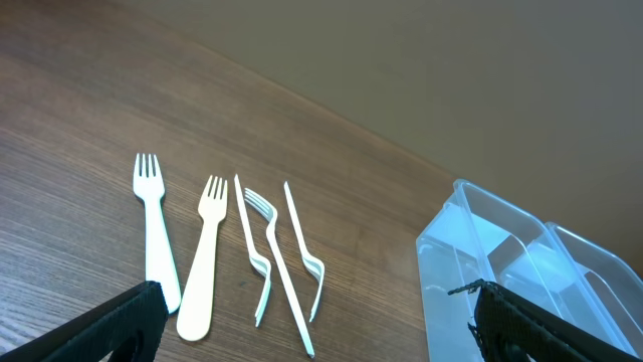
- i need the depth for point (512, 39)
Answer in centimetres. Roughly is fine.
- I'd estimate 49 centimetres.
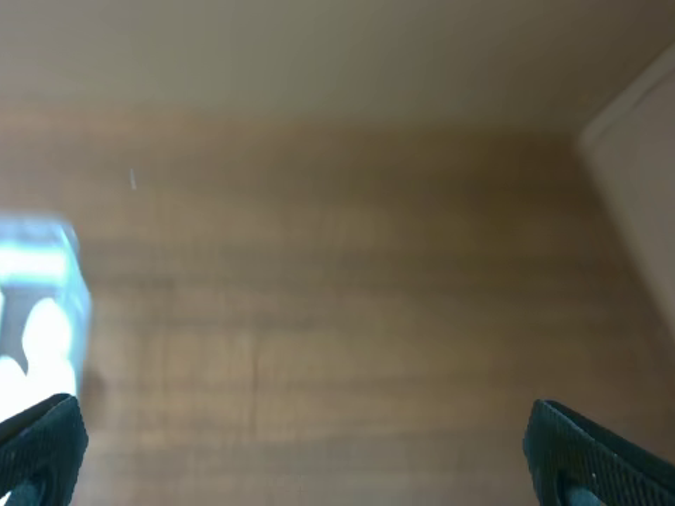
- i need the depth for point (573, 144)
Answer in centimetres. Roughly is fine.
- I'd estimate 70 centimetres.
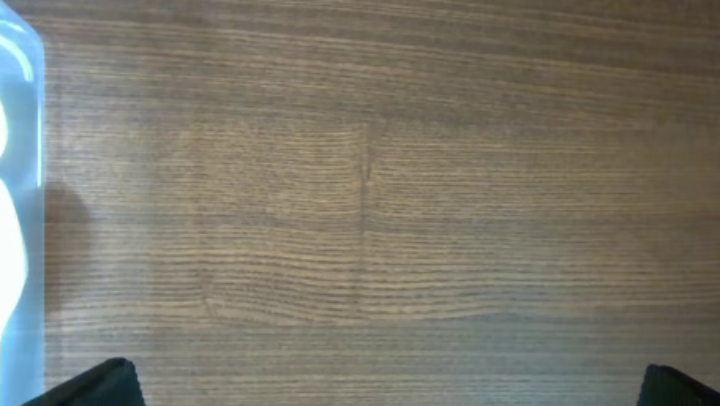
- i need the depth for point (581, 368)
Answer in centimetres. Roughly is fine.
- I'd estimate 27 centimetres.
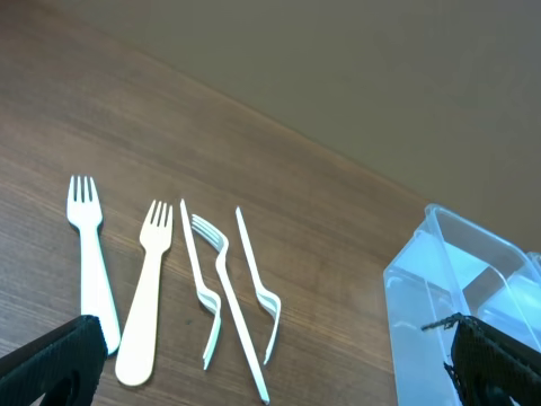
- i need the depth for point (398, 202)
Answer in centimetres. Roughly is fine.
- I'd estimate 59 centimetres.
